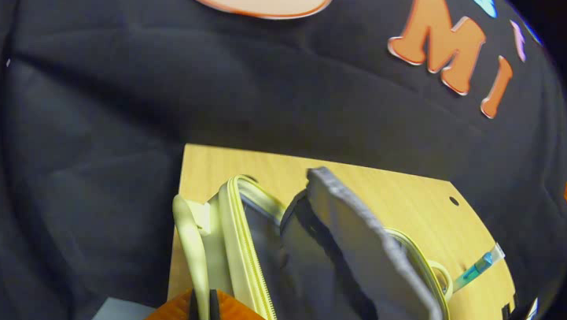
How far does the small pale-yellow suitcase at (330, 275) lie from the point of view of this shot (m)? 0.176 meters
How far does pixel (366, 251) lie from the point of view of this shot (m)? 0.159 meters
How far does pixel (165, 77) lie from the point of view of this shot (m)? 0.429 meters
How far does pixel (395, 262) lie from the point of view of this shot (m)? 0.140 meters
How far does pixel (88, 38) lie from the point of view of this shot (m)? 0.306 meters
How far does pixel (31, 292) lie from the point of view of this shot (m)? 0.286 meters
